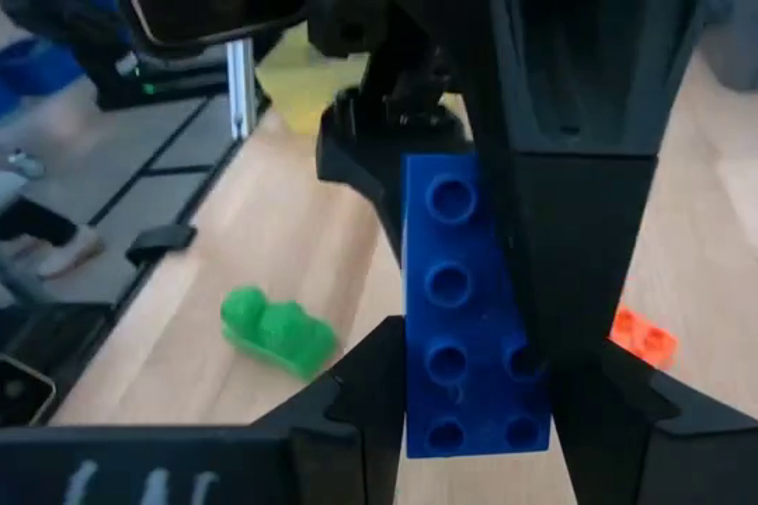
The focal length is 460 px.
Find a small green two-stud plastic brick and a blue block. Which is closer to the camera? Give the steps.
Small green two-stud plastic brick: pixel (271, 330), depth ≈ 24.1 cm
Blue block: pixel (476, 392), depth ≈ 9.0 cm
Compare the depths: 9.0 < 24.1
Answer: blue block
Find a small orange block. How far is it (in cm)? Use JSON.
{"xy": [636, 335], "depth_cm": 21.1}
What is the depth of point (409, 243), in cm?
8.5
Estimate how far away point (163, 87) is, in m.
0.586
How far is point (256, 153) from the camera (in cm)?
44.8
